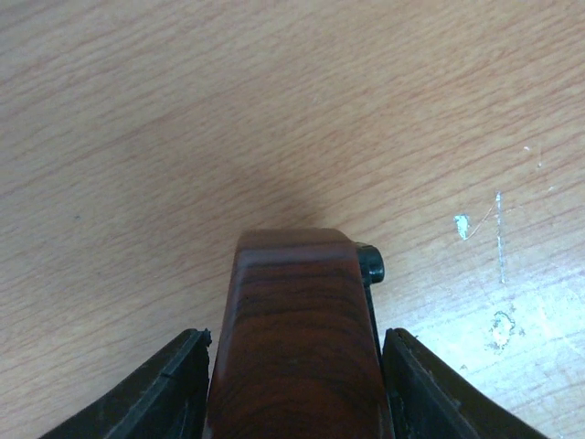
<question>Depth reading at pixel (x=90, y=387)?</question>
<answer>12.8 cm</answer>
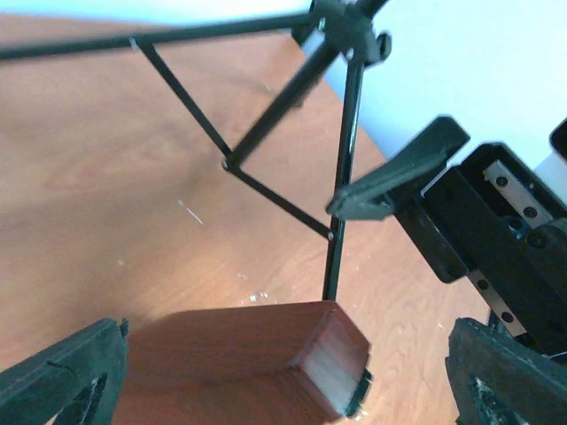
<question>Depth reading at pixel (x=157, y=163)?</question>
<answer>36.7 cm</answer>
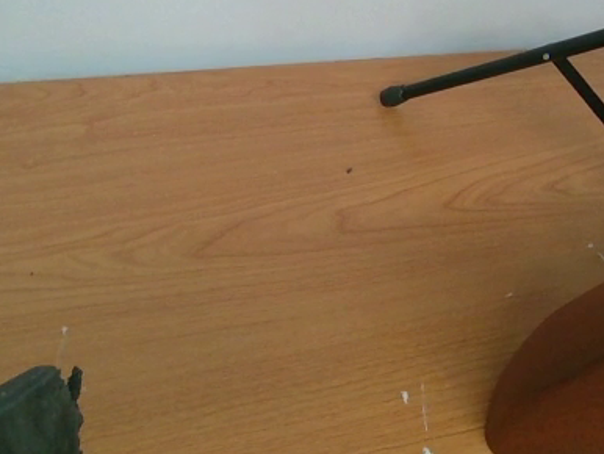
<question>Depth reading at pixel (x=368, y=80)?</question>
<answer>57.9 cm</answer>
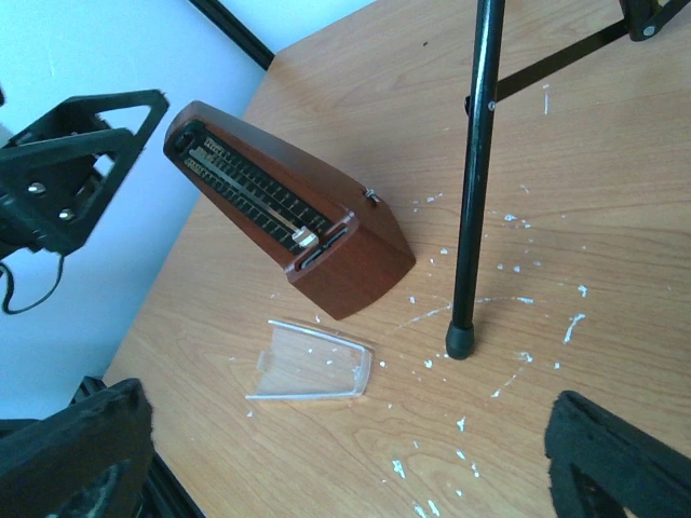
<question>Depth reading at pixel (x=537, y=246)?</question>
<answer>28.7 cm</answer>
